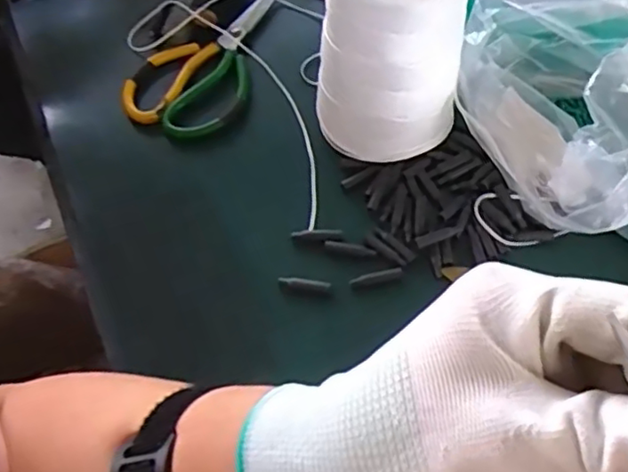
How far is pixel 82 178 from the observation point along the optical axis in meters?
0.517

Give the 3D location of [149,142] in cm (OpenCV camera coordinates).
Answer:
(-13.6, -8.0, 53.0)

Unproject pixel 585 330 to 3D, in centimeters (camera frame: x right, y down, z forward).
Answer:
(8.1, 2.8, 17.9)

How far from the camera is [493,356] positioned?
0.620ft

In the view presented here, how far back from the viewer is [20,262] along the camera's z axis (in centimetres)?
80.4

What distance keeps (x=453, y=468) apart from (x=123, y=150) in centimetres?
42.3

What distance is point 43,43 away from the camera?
0.597 metres

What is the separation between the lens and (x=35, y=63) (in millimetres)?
582

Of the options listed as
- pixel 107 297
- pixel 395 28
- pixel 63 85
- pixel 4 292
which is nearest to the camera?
pixel 395 28

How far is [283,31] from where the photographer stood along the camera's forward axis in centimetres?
58.2

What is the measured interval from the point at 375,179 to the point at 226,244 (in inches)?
4.97

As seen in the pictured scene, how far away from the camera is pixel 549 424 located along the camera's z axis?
6.87 inches

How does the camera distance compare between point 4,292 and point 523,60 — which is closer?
point 523,60

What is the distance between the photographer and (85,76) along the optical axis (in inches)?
21.89

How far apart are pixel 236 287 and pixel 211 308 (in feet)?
0.074

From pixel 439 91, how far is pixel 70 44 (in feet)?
1.198

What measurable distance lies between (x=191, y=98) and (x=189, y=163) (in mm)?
60

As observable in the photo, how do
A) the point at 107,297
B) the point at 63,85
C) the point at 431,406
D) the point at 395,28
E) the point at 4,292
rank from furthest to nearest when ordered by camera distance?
1. the point at 4,292
2. the point at 63,85
3. the point at 107,297
4. the point at 395,28
5. the point at 431,406

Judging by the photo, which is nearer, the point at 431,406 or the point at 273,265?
the point at 431,406

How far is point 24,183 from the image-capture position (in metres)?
1.422

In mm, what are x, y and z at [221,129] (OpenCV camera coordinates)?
(-77, -91, 527)

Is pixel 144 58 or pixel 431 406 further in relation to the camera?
pixel 144 58

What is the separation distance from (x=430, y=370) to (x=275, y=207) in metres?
0.313
